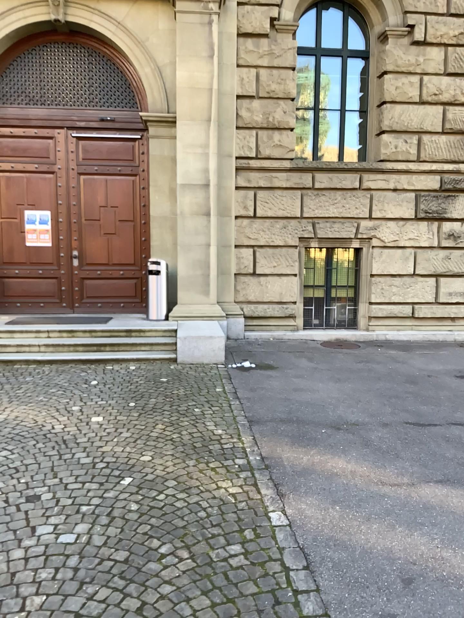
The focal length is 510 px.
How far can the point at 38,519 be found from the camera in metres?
3.14

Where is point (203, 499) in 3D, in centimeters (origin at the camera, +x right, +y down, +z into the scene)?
(-19, 131, 340)

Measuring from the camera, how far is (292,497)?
343 cm

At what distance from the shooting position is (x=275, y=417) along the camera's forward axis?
4.98m

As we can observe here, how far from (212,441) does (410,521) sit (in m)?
1.78

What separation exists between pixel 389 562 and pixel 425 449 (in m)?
1.69

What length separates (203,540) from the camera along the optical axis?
9.60 feet

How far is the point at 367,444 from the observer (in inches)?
172

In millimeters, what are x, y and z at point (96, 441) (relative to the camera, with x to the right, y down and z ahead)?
(-1127, 1173, 4316)

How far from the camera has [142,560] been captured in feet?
9.02

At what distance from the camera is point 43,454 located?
4.07m

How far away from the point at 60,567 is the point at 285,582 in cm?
117

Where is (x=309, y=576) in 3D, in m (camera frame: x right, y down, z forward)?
(0.40, 1.40, 2.62)

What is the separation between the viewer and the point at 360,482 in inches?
144

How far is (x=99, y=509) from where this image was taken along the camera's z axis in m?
3.26
